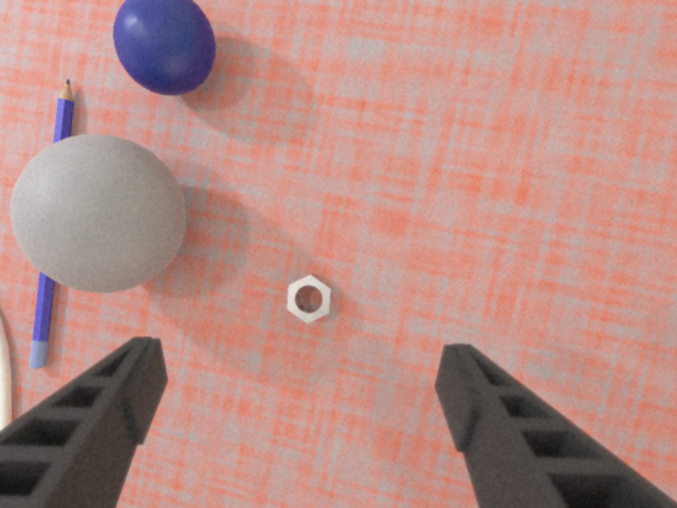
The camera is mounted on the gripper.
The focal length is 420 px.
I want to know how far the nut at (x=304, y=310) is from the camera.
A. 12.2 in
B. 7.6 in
B
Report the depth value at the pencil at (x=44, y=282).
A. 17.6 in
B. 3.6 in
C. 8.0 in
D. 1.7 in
C
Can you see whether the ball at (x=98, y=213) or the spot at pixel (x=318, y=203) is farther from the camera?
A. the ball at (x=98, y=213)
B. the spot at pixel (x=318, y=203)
B
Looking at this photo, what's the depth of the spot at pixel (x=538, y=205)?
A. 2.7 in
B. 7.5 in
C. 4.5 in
B
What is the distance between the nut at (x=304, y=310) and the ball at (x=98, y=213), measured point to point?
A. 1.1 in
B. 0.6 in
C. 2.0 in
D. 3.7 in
D
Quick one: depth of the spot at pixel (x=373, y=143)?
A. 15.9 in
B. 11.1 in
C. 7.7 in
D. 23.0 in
C
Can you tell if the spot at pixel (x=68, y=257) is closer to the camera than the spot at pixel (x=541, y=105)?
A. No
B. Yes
B
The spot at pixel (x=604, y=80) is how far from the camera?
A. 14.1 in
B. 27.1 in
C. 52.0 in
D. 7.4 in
D
